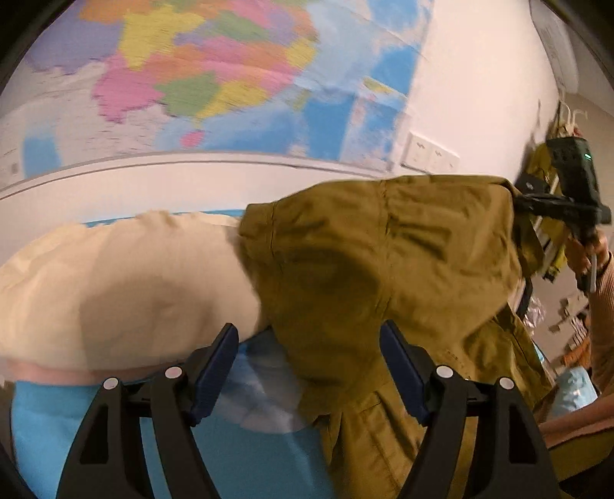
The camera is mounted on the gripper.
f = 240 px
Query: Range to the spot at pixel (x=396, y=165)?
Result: The estimated depth of the spot at pixel (x=396, y=165) from the camera is 498 mm.
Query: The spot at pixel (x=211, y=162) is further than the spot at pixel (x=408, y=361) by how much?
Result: How much farther the spot at pixel (x=211, y=162) is than the spot at pixel (x=408, y=361) from the camera: 278 mm.
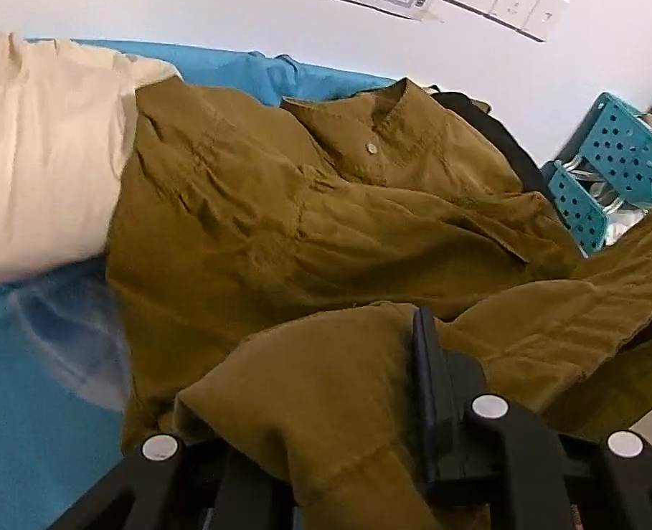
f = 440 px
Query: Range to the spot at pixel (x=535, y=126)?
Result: The estimated depth of the spot at pixel (x=535, y=126) from the camera is 807 mm.
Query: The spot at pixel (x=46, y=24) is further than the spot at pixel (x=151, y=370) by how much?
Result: How much farther the spot at pixel (x=46, y=24) is than the spot at pixel (x=151, y=370) from the camera: 102 mm.
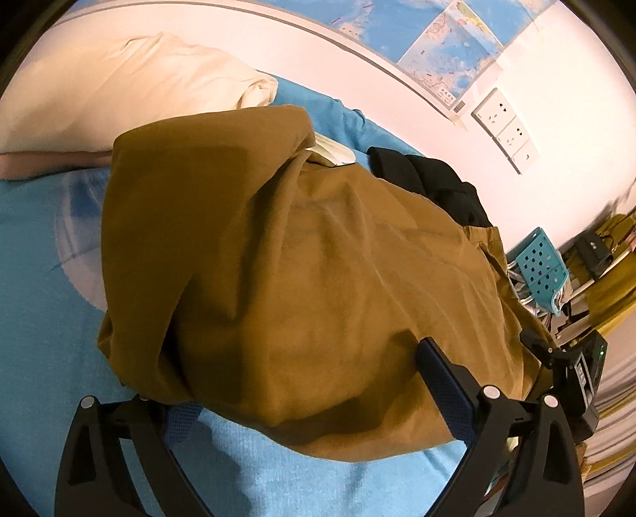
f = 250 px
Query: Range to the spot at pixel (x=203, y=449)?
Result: The estimated depth of the spot at pixel (x=203, y=449) from the camera is 84 mm.
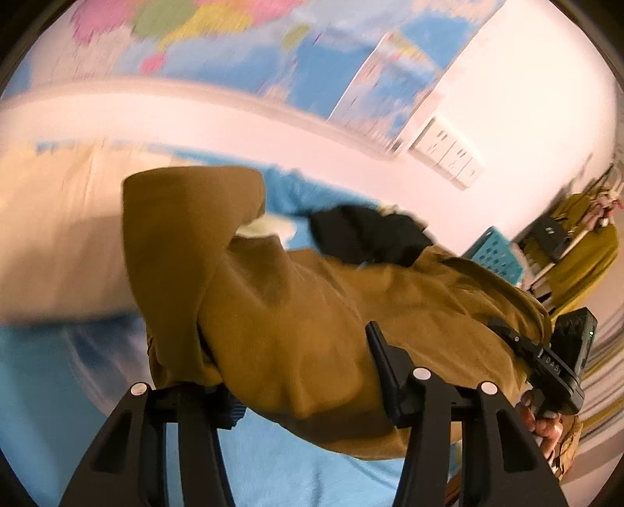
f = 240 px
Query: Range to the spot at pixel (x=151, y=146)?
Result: The estimated depth of the spot at pixel (x=151, y=146) from the camera is 268 mm.
